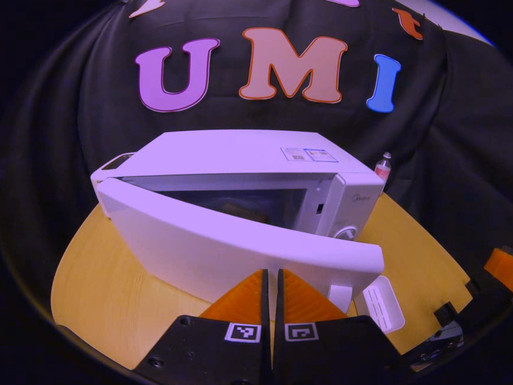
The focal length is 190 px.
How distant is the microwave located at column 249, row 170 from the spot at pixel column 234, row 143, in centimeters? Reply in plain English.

Around 11.7 cm, point to point.

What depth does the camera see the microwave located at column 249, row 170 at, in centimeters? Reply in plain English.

Its depth is about 22.4 cm.

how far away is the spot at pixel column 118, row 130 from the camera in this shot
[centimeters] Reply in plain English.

It's roughly 55.4 cm from the lens.

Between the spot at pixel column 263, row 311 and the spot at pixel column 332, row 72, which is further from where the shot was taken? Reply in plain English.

That would be the spot at pixel column 332, row 72.

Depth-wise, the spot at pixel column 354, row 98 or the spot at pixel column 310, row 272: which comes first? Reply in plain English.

The spot at pixel column 310, row 272 is nearer.

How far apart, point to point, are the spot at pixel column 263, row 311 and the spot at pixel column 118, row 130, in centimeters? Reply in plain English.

Just about 79.2 cm.

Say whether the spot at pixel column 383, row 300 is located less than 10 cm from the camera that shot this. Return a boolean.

False

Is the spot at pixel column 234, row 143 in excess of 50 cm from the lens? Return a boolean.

False

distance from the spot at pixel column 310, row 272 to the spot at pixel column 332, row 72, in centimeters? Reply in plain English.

About 65.2 cm.

